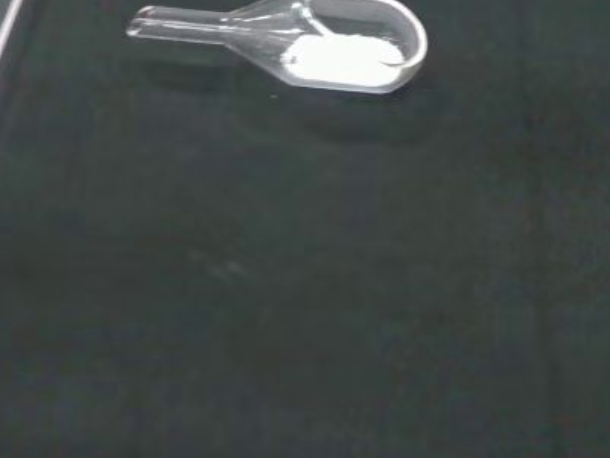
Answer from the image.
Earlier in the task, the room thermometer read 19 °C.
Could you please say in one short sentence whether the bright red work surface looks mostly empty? The work surface is actually dark grey-green rather than bright red, and it is mostly empty.
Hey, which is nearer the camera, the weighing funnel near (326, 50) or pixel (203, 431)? pixel (203, 431)
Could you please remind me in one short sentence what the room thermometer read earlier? The room thermometer read 19 °C.
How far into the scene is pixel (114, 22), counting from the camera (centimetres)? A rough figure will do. 35 cm
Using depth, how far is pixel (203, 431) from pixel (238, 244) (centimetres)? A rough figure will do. 6 cm
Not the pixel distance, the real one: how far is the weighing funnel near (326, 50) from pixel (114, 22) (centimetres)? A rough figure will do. 8 cm
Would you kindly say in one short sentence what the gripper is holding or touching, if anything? The gripper isn't seen holding or touching anything.
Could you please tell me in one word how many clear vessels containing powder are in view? One
